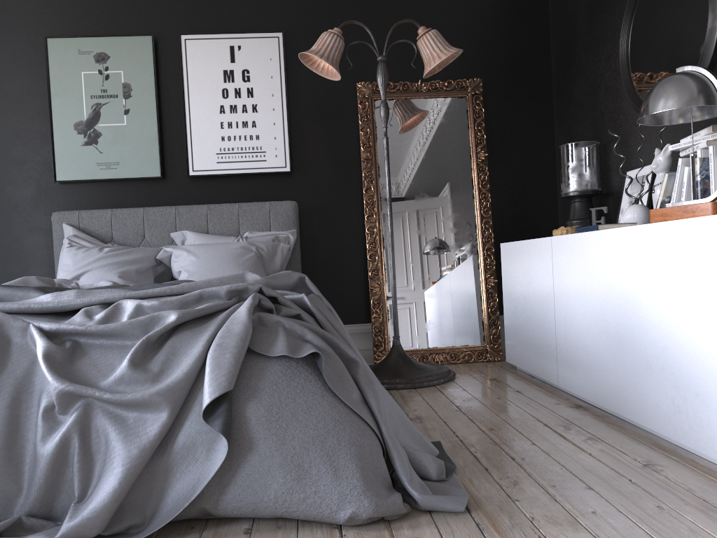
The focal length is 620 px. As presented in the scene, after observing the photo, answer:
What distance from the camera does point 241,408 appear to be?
76.7 inches

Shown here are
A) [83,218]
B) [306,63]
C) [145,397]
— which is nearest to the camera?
[145,397]

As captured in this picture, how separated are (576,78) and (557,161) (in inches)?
26.4

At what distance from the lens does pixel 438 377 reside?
3.96 meters

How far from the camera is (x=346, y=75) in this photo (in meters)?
4.81

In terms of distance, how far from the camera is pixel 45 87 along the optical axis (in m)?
4.63

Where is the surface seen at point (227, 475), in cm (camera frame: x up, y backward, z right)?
(-59, -190, -40)

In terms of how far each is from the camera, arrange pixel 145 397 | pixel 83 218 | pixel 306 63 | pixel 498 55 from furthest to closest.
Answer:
pixel 498 55 > pixel 83 218 > pixel 306 63 > pixel 145 397

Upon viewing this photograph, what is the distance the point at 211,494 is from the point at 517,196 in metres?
3.74

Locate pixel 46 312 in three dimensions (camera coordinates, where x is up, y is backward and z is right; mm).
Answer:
(-116, -2341, -1177)

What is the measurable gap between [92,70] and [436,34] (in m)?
2.55

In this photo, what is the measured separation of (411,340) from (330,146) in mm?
1620

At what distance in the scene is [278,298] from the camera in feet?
7.62

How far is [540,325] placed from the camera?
3.70m

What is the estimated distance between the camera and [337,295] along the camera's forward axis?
4.84 meters

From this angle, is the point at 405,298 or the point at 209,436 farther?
the point at 405,298

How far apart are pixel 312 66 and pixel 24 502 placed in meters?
3.26

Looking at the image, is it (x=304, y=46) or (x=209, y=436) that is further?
(x=304, y=46)

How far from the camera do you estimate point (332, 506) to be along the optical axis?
1834mm

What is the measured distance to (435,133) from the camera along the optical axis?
4.82m

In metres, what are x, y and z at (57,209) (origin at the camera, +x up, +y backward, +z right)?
(0.54, -4.66, -2.26)

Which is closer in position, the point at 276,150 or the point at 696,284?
the point at 696,284

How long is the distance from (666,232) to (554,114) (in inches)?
112
